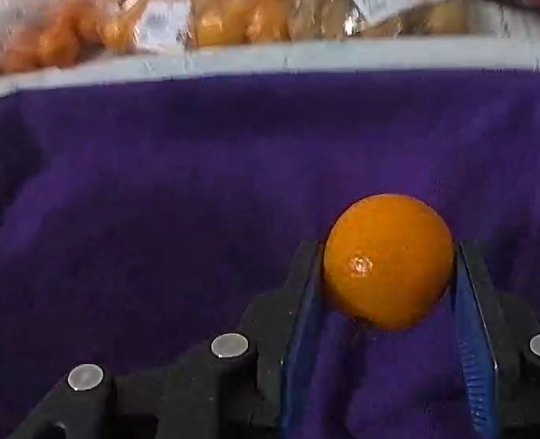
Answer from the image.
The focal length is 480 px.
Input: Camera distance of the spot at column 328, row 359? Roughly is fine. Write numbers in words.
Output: six inches
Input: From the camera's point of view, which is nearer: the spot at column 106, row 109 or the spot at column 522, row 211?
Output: the spot at column 522, row 211
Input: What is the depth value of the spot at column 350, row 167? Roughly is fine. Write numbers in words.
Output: eight inches
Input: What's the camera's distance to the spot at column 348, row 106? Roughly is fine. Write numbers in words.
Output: eight inches
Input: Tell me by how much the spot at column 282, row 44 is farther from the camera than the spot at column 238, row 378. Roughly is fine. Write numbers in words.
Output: six inches
